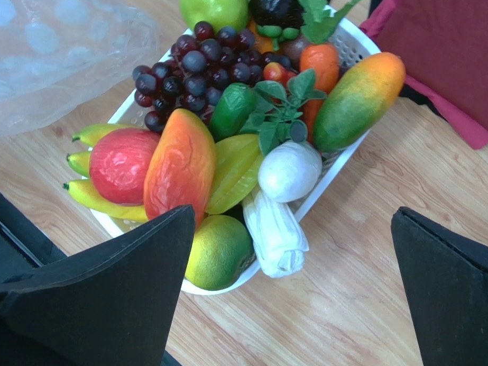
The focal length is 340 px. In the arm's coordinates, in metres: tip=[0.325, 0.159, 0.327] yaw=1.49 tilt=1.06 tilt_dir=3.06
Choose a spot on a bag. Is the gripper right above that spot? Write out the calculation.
Bag: pixel (15, 41)
Where the gripper would land: (293, 225)
Offset right in the picture ~ -0.252 m
Offset up in the picture ~ 0.164 m
Picture right, in the arm's axes = (cos(yaw), sin(yaw)) = (cos(1.49), sin(1.49)) = (0.081, 0.997)
Picture up, in the arm's axes = (-sin(yaw), cos(yaw)) = (-0.997, 0.081)
Move = offset right * picture right + offset up * picture up = -0.252 * (0.081, 0.997) + 0.164 * (-0.997, 0.081) = (-0.184, -0.238) m
Target = tip + move = (0.325, 0.159) + (-0.184, -0.238) = (0.141, -0.079) m
Distance to move = sqrt((-0.184)**2 + (-0.238)**2) = 0.301 m
Lined up (within 0.02 m)? 0.301 >= 0.02, so no
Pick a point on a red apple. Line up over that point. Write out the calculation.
Red apple: pixel (123, 149)
Where the gripper would land: (293, 225)
Offset right in the picture ~ -0.157 m
Offset up in the picture ~ 0.069 m
Picture right, in the arm's axes = (cos(yaw), sin(yaw)) = (cos(1.49), sin(1.49)) = (0.081, 0.997)
Picture up, in the arm's axes = (-sin(yaw), cos(yaw)) = (-0.997, 0.081)
Move = offset right * picture right + offset up * picture up = -0.157 * (0.081, 0.997) + 0.069 * (-0.997, 0.081) = (-0.082, -0.151) m
Target = tip + move = (0.325, 0.159) + (-0.082, -0.151) = (0.243, 0.008) m
Distance to move = sqrt((-0.082)**2 + (-0.151)**2) = 0.172 m
Already lined up (within 0.02 m)? 0.172 >= 0.02, so no
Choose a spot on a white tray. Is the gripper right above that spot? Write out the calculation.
White tray: pixel (353, 44)
Where the gripper would land: (293, 225)
Offset right in the picture ~ 0.072 m
Offset up in the picture ~ 0.215 m
Picture right, in the arm's axes = (cos(yaw), sin(yaw)) = (cos(1.49), sin(1.49)) = (0.081, 0.997)
Picture up, in the arm's axes = (-sin(yaw), cos(yaw)) = (-0.997, 0.081)
Move = offset right * picture right + offset up * picture up = 0.072 * (0.081, 0.997) + 0.215 * (-0.997, 0.081) = (-0.209, 0.089) m
Target = tip + move = (0.325, 0.159) + (-0.209, 0.089) = (0.116, 0.248) m
Distance to move = sqrt((-0.209)**2 + 0.089**2) = 0.227 m
Lined up (within 0.02 m)? 0.227 >= 0.02, so no
